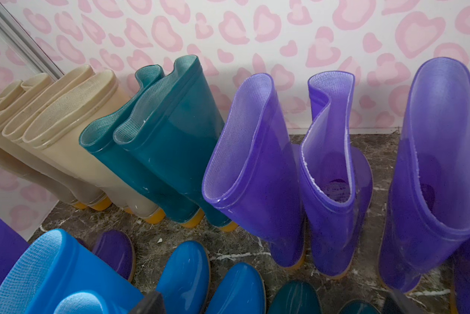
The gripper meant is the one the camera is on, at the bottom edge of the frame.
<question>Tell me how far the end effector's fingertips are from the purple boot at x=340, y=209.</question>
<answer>Roughly 105 millimeters.</answer>
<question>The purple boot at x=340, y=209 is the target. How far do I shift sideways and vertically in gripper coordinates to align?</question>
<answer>Right by 50 millimeters / down by 25 millimeters.</answer>
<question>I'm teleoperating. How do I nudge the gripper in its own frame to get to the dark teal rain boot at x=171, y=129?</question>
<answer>Left by 133 millimeters / down by 23 millimeters / forward by 245 millimeters.</answer>
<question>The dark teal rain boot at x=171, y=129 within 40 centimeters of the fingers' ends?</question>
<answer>Yes.</answer>
